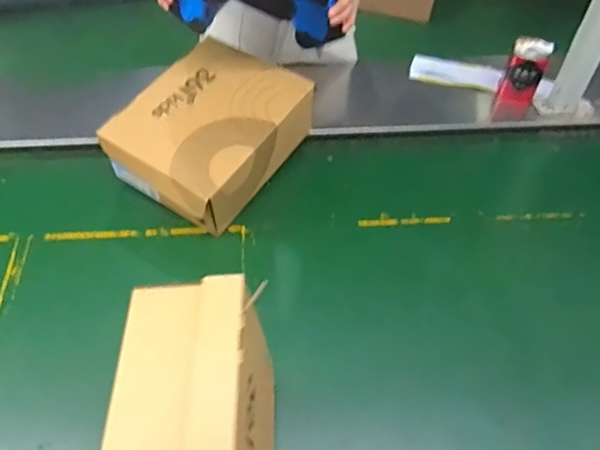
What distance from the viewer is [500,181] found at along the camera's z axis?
37.43 inches

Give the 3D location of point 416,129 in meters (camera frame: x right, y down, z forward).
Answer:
(0.229, -0.188, 1.030)

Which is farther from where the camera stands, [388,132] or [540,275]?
[388,132]

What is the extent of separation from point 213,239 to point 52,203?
327mm

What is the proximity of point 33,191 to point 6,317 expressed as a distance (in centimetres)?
26.9

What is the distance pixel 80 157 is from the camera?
0.953 meters

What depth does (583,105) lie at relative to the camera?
103.7cm

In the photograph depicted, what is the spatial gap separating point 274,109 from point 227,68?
0.127 m

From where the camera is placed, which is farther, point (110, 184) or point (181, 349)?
point (110, 184)

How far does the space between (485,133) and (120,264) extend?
724mm

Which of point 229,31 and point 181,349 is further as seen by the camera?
point 229,31

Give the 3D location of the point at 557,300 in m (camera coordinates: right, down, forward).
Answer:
(0.390, 0.114, 0.811)

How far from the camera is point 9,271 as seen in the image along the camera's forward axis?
2.659 feet

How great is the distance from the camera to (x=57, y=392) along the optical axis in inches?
27.35

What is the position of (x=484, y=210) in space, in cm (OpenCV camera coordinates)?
(32.1, -2.5, 92.5)

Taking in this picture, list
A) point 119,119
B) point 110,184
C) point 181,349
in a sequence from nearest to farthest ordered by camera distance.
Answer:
1. point 181,349
2. point 119,119
3. point 110,184

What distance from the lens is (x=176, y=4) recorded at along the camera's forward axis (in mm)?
800

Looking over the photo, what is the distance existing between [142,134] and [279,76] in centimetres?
26.7

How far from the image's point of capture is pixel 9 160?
3.114ft

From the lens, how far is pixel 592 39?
93.1 centimetres

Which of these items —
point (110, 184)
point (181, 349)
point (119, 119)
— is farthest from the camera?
point (110, 184)

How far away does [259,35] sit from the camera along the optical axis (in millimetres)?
1011

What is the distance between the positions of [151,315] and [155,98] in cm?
48.5
